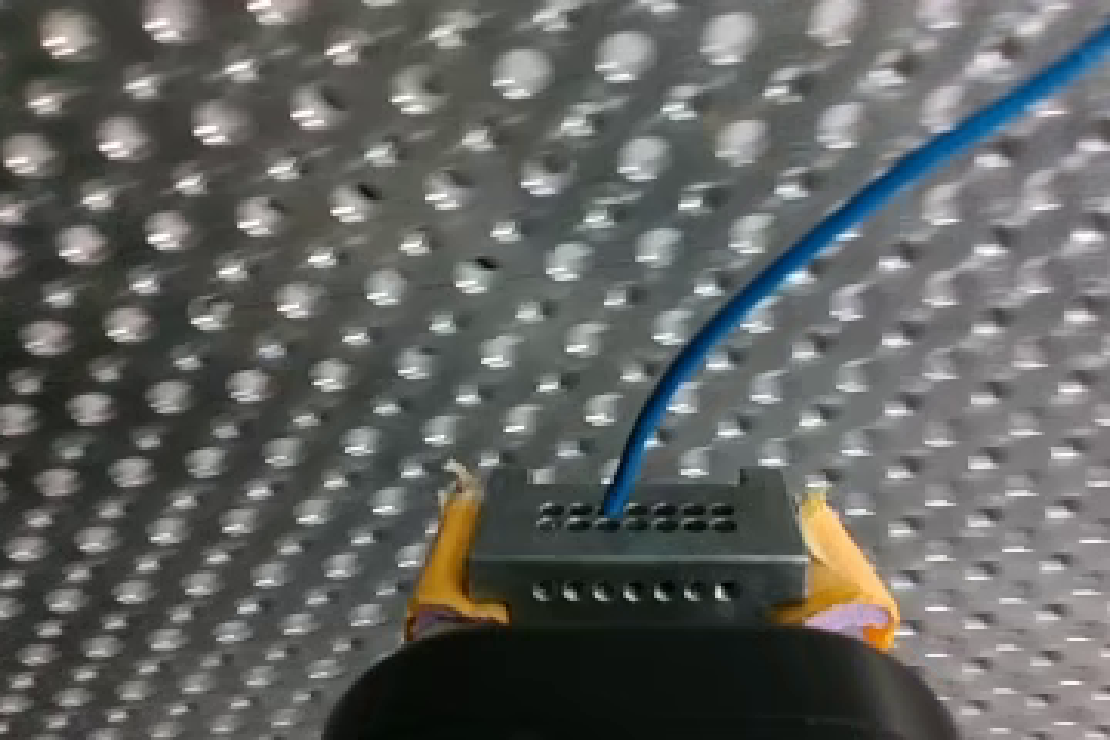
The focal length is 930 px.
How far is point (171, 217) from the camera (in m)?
0.19
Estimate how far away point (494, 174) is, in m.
0.19
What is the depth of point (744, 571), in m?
0.11
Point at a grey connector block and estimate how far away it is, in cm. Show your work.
Location: (695, 562)
Edge pixels: (473, 547), (803, 547)
Apparent size = 803 − 473 = 330 px
True size ≈ 4.0 cm
Distance = focal length × true size / apparent size = 930 × 4.0 / 330 = 11.3 cm
